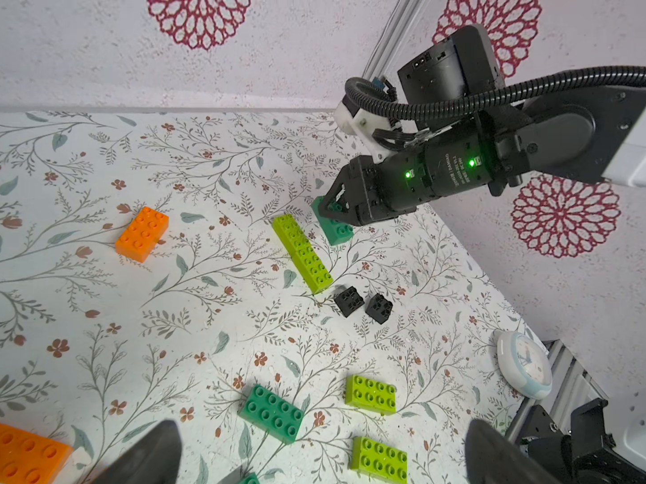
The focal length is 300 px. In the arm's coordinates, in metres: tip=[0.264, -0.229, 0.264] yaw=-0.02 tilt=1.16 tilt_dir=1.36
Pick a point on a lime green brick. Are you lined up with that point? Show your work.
Lime green brick: at (370, 395)
Going straight down, the gripper lands at: (216, 482)
Offset right in the image ≈ 0.165 m
Offset up in the image ≈ 0.088 m
Image right, in the arm's axes = (cos(yaw), sin(yaw)) = (cos(-0.02), sin(-0.02)) = (1.000, -0.020)
Image up, in the arm's axes = (-sin(yaw), cos(yaw)) = (0.020, 1.000)
Move = offset right × image right + offset up × image up = 0.165 × (1.000, -0.020) + 0.088 × (0.020, 1.000) = (0.167, 0.085) m
Goal = tip + move = (0.264, -0.229) + (0.167, 0.085) = (0.431, -0.144) m
Distance to move = √(0.167² + 0.085²) = 0.187 m
Lined up (within 0.02 m)? 0.187 ≥ 0.02, so no
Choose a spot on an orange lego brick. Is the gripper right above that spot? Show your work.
Orange lego brick: at (7, 456)
Going straight down, the gripper lands at: (216, 482)
Offset right in the image ≈ -0.158 m
Offset up in the image ≈ 0.011 m
Image right, in the arm's axes = (cos(yaw), sin(yaw)) = (cos(-0.02), sin(-0.02)) = (1.000, -0.020)
Image up, in the arm's axes = (-sin(yaw), cos(yaw)) = (0.020, 1.000)
Move = offset right × image right + offset up × image up = -0.158 × (1.000, -0.020) + 0.011 × (0.020, 1.000) = (-0.158, 0.014) m
Goal = tip + move = (0.264, -0.229) + (-0.158, 0.014) = (0.106, -0.215) m
Distance to move = √((-0.158)² + 0.014²) = 0.159 m
Lined up (within 0.02 m)? 0.159 ≥ 0.02, so no
